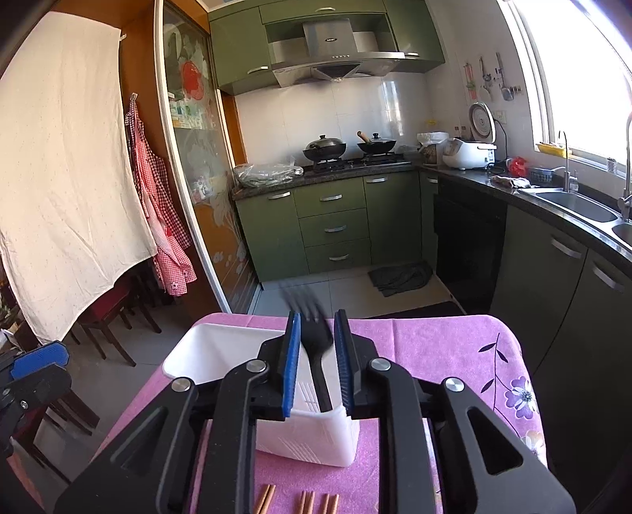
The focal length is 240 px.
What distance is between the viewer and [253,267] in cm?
187.0

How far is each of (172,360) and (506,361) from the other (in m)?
0.394

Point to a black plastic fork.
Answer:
[318,344]

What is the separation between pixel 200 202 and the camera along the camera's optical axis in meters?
1.167

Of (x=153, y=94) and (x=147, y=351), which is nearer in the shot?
(x=153, y=94)

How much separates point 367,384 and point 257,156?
2.146 metres

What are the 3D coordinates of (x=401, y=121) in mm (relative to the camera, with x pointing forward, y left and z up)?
(1794, -774, 1221)

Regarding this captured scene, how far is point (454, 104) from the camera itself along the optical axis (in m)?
1.388

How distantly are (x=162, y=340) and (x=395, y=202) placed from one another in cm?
197.7

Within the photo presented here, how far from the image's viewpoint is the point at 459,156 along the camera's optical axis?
1.064 metres

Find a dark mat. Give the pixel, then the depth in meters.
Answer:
(401, 277), 1.713 meters

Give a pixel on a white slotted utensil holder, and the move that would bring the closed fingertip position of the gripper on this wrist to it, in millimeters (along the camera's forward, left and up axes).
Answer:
[312, 439], offset (6, 2, -87)

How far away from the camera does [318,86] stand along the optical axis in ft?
5.493

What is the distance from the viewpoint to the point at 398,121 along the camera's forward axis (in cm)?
179.4

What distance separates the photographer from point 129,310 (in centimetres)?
194.8

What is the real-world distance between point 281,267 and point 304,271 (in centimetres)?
17.6

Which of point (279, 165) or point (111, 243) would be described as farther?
point (279, 165)

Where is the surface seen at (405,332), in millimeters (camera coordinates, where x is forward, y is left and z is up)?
(349, -142, -111)

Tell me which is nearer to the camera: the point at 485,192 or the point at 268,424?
the point at 268,424

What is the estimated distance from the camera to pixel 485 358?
25.8cm
